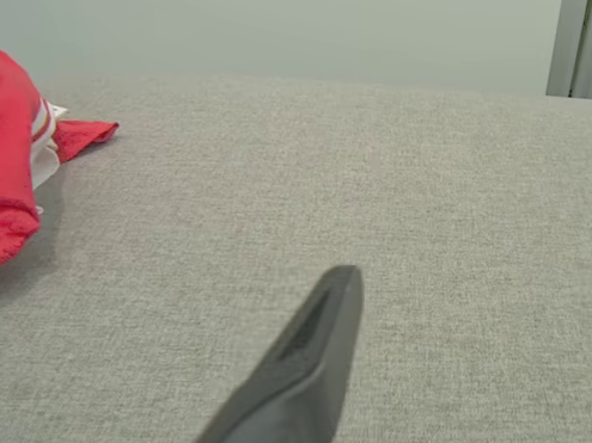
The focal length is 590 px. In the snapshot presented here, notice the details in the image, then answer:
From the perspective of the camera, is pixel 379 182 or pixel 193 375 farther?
pixel 379 182

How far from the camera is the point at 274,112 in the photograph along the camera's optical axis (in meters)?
0.42

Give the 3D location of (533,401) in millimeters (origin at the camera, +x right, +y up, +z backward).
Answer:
(87, -68, -200)

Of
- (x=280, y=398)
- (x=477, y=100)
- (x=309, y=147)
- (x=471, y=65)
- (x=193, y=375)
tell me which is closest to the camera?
(x=280, y=398)

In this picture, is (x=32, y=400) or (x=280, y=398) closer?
(x=280, y=398)

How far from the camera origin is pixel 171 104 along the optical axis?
1.433 feet

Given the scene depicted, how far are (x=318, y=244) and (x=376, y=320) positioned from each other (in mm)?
57

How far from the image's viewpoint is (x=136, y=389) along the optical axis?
230mm

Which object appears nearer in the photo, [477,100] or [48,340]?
[48,340]

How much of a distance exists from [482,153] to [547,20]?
0.44 m

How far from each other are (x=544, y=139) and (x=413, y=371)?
221 millimetres

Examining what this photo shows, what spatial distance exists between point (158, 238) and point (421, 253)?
124mm

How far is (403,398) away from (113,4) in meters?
0.73

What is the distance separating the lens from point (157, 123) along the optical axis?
0.41 meters

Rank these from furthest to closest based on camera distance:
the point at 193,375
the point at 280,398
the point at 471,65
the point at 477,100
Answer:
the point at 471,65 → the point at 477,100 → the point at 193,375 → the point at 280,398

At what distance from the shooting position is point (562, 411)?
19.5 cm

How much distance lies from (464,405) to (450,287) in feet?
0.20

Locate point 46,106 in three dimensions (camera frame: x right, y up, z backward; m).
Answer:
(-0.130, 0.061, -0.362)

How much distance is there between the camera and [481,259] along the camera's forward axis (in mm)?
264

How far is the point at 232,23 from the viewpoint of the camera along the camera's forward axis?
30.93 inches

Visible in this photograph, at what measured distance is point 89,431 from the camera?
218mm

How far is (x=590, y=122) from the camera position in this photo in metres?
0.39

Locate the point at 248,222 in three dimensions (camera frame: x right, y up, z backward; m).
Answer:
(-0.022, -0.001, -0.305)
